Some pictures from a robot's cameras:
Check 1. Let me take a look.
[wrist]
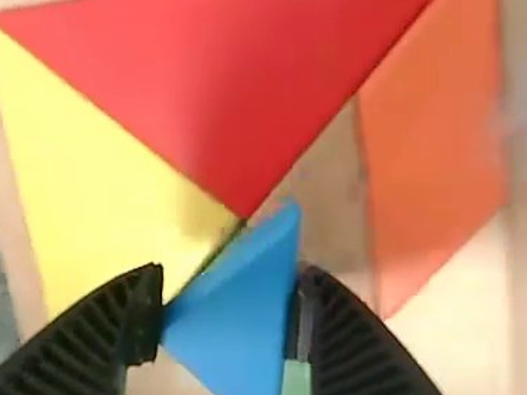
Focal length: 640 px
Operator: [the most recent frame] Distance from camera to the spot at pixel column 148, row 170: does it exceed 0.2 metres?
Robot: No.
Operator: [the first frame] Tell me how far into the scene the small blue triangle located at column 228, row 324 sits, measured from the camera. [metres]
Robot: 0.119
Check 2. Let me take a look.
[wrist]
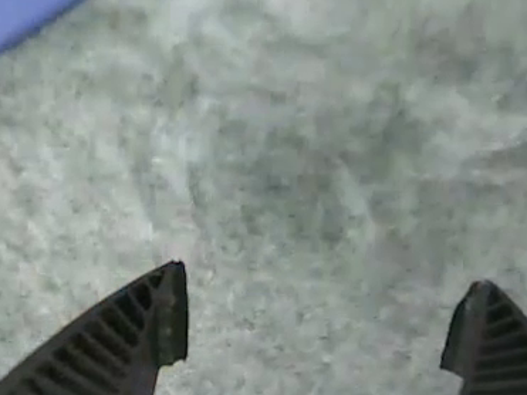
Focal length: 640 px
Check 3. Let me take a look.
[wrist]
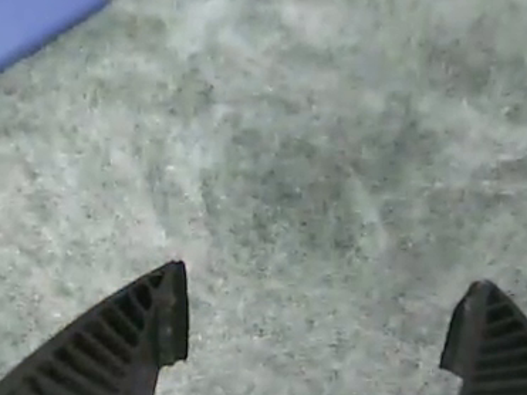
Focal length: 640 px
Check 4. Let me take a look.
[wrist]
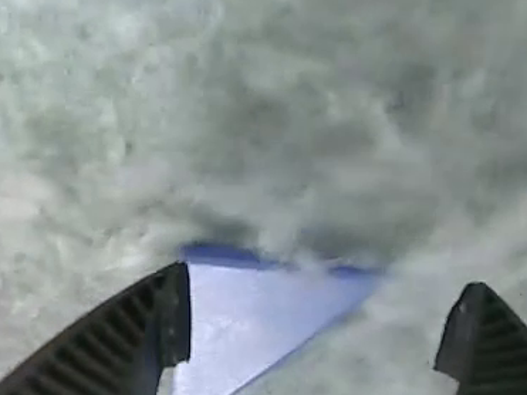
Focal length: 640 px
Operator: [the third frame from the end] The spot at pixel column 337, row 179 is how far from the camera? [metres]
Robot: 0.151
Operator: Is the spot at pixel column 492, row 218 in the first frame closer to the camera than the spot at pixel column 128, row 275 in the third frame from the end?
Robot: Yes.
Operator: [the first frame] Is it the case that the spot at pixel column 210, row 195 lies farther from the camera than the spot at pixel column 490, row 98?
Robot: Yes.
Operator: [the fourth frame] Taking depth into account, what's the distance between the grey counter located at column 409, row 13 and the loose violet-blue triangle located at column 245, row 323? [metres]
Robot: 0.079
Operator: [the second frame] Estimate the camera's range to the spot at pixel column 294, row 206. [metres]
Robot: 0.152
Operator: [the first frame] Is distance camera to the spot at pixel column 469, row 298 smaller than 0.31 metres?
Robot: Yes.
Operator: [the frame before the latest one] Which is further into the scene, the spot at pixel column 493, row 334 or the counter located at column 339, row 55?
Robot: counter located at column 339, row 55
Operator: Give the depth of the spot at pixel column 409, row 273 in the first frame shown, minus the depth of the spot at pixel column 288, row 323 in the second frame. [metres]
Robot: -0.029
